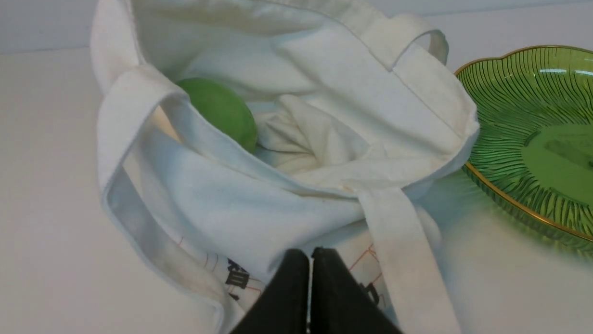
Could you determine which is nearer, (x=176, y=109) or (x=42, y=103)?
(x=176, y=109)

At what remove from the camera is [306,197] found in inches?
8.55

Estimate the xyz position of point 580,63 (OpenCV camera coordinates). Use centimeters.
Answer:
(25.5, -9.3, 39.1)

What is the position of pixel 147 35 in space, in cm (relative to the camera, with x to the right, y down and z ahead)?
(-10.0, -8.8, 29.4)

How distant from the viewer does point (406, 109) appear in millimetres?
299

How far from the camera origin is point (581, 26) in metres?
0.523

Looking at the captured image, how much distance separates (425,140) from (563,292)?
0.122 meters

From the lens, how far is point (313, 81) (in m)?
0.349

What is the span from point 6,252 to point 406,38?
1.001 ft

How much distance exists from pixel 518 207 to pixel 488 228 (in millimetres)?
39

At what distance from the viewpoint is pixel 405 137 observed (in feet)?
0.995

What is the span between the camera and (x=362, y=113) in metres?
0.327

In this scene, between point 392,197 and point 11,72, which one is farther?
point 11,72

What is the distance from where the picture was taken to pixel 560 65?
395 millimetres

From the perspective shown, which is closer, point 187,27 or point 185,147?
point 185,147

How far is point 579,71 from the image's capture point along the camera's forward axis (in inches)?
15.41

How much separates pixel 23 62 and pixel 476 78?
47.6cm

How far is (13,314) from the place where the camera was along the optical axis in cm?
25.6

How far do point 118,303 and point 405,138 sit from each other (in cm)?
21.3

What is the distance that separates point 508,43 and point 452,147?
0.960 ft

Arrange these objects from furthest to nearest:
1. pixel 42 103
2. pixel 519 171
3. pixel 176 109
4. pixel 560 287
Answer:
pixel 42 103 > pixel 519 171 > pixel 560 287 > pixel 176 109

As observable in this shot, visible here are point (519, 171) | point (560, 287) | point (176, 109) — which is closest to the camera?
point (176, 109)

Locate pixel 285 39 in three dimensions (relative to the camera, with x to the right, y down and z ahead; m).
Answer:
(-0.008, -0.097, 0.335)
